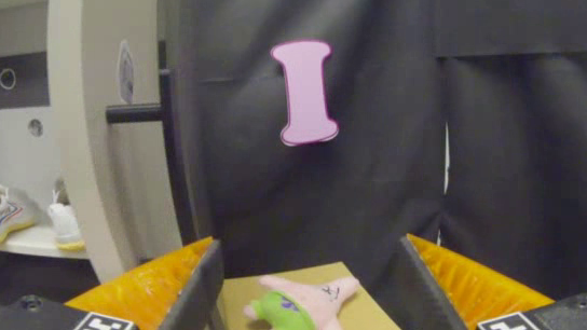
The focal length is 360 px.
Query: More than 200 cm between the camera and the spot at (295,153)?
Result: No
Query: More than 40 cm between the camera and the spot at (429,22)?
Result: Yes
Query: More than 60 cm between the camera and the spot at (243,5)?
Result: Yes
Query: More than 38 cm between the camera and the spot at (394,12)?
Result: Yes
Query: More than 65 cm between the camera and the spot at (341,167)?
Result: Yes
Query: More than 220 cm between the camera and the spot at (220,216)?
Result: No
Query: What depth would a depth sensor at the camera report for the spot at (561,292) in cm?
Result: 68.2 cm
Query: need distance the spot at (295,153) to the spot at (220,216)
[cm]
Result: 29.5 cm
